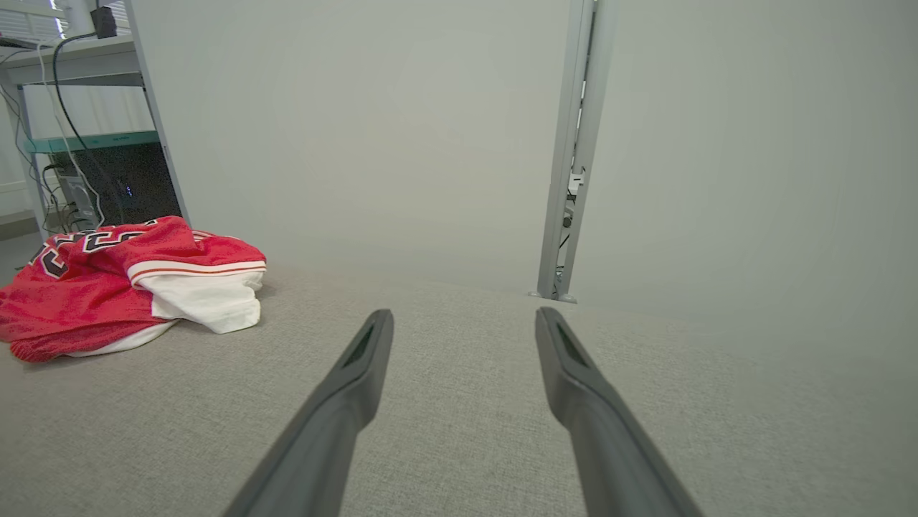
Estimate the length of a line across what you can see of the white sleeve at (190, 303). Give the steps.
Physical size ≈ 10.5 cm
Edges: (152, 305), (258, 301)
Size in pixels = sqrt((258 - 152)^2 + (305 - 301)^2) = 106 px
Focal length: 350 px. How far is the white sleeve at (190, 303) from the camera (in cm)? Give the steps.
Depth = focal length * physical size / size in pixels = 350 * 10.5 / 106 = 34.7 cm
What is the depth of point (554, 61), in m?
0.601
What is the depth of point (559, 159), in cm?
66.3
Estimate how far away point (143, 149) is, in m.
1.392
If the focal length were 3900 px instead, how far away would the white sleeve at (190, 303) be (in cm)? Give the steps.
Depth = focal length * physical size / size in pixels = 3900 * 10.5 / 106 = 386.3 cm
